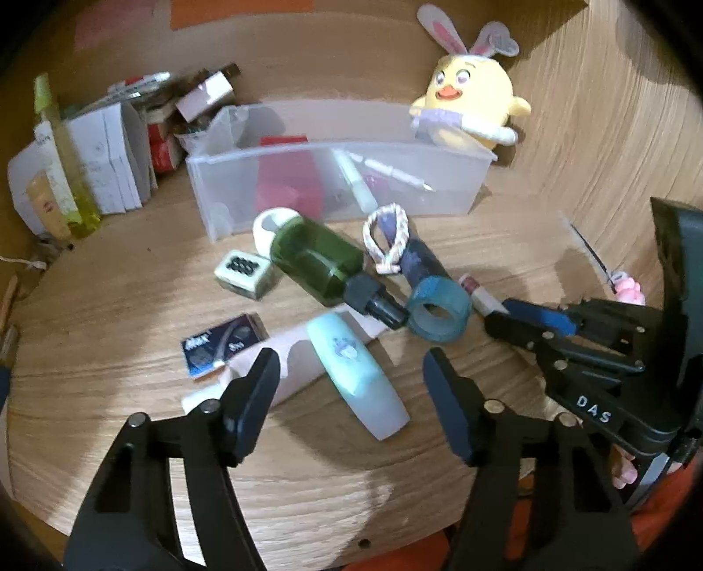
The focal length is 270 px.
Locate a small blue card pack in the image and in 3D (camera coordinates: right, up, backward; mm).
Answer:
(219,345), at (-76, -36, -141)

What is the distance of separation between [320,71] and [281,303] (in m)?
0.373

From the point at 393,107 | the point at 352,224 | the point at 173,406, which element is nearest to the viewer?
the point at 173,406

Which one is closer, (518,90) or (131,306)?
(131,306)

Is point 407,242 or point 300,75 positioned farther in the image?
point 300,75

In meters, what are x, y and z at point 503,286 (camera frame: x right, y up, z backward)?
(0.127, -0.002, -0.201)

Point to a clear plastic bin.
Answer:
(333, 146)

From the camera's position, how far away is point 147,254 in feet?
0.631

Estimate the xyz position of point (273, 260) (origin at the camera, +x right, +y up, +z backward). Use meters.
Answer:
(-0.051, 0.015, -0.172)

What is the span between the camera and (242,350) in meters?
0.141

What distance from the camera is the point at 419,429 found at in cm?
12.7

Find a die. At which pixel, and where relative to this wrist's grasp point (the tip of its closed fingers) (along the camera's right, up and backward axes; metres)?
[244,272], offset (-0.069, 0.042, -0.037)

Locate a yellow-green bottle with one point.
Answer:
(66, 153)

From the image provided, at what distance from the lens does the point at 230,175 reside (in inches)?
6.55

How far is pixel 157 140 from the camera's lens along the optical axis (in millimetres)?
232

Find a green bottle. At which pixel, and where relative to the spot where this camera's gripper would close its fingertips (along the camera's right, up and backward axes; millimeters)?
(317, 259), offset (-19, 49, -23)

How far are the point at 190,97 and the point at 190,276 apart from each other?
24.6 centimetres

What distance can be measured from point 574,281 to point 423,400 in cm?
22.4

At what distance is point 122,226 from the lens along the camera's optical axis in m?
0.215

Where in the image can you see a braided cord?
(387, 237)

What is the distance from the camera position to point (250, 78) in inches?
11.67

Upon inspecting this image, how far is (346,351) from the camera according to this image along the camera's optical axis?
0.132 m

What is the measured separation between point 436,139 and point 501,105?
13.4 cm
